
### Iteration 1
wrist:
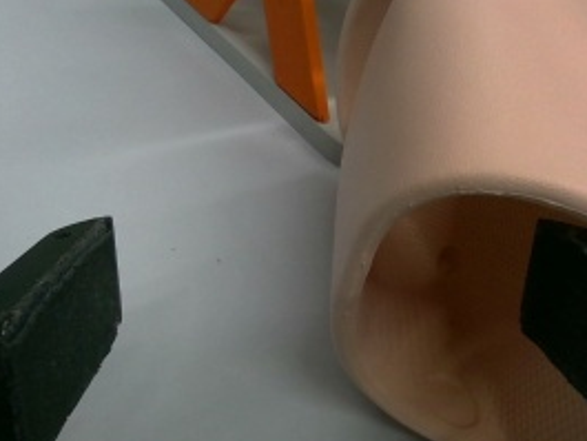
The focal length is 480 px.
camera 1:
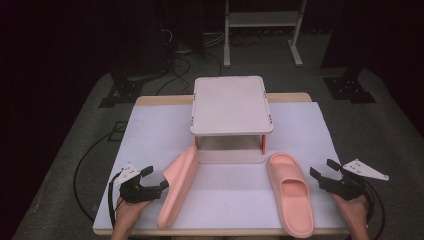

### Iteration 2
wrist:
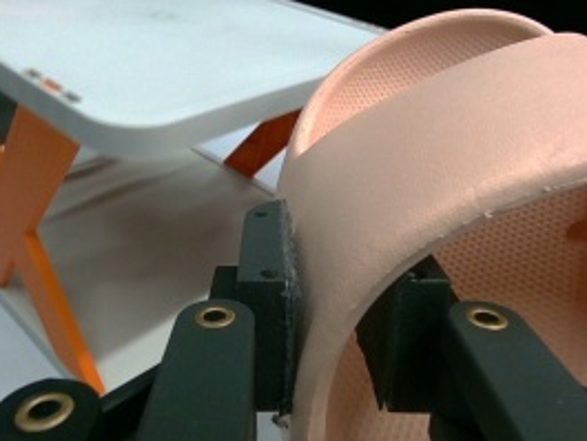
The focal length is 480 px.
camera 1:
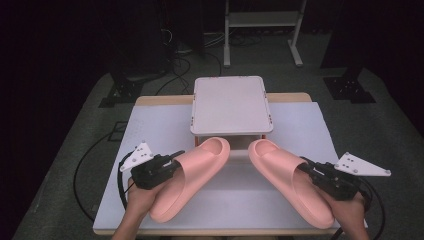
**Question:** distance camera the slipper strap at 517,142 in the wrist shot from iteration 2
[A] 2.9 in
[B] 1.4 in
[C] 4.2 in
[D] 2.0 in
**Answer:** [A]


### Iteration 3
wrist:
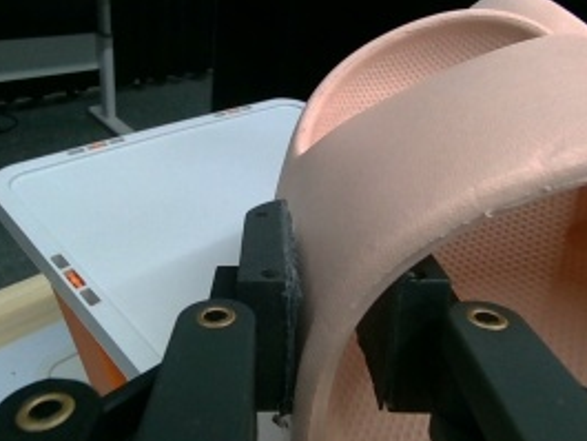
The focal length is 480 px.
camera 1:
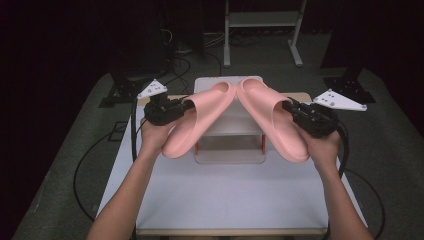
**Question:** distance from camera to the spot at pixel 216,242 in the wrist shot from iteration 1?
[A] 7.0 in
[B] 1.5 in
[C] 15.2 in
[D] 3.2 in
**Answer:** [A]

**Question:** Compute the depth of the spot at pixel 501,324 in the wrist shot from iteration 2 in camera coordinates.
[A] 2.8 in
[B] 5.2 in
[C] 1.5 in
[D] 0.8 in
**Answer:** [A]

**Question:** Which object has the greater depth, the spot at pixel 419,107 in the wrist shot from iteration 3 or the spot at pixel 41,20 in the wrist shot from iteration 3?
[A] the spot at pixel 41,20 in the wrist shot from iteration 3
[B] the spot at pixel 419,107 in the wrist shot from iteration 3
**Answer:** [A]

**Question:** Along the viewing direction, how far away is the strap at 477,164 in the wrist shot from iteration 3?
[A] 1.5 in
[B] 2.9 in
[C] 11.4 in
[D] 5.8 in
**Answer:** [B]

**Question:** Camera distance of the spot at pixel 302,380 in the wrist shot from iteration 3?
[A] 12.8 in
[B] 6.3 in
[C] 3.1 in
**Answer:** [C]

